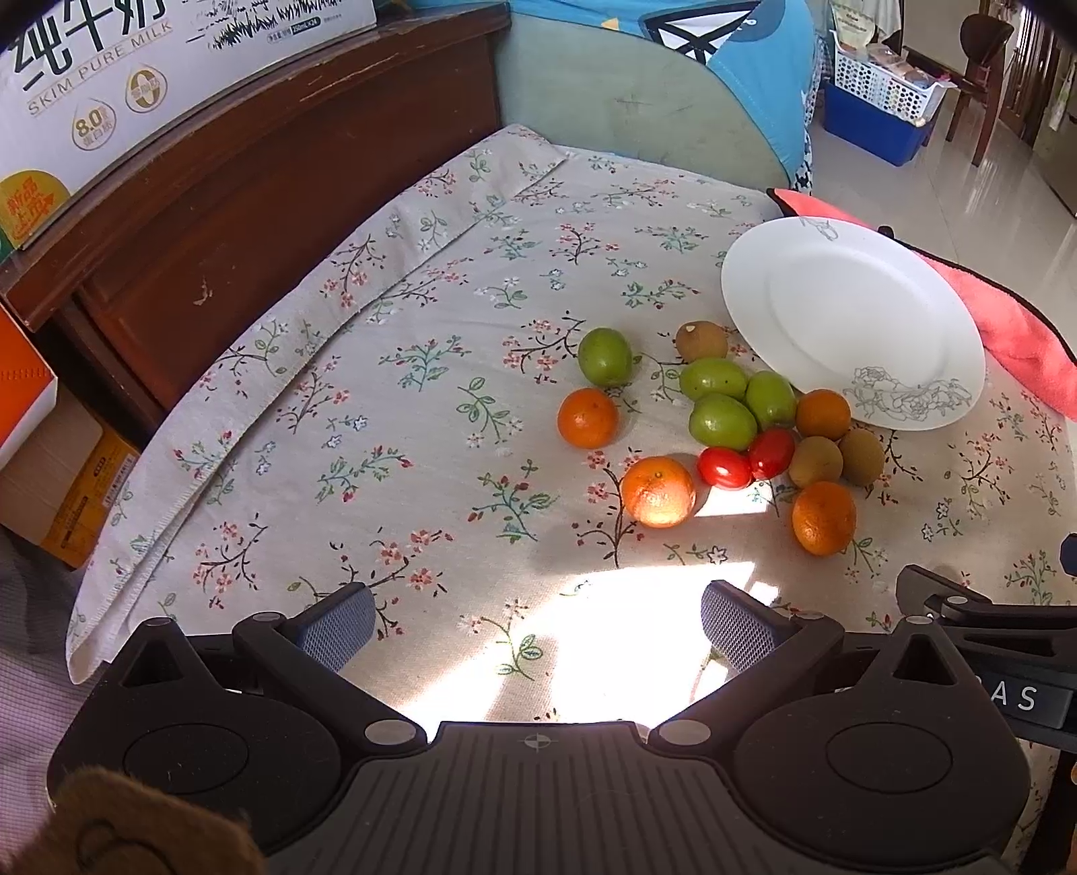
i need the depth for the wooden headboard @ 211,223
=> 23.0 cm
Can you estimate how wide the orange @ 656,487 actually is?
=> 3.3 cm
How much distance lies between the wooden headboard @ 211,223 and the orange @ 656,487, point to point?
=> 29.4 cm
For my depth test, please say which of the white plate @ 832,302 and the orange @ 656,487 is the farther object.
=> the white plate
